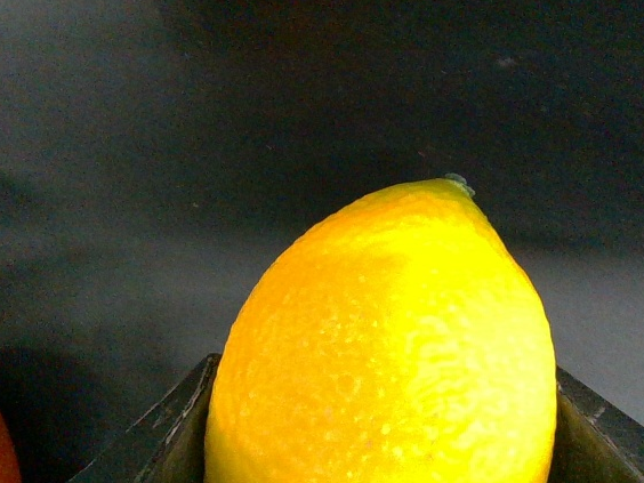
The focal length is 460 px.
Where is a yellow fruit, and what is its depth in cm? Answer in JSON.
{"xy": [383, 405], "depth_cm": 6.3}
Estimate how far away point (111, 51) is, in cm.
12.9
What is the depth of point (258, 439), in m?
0.065
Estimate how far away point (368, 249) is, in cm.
7.1
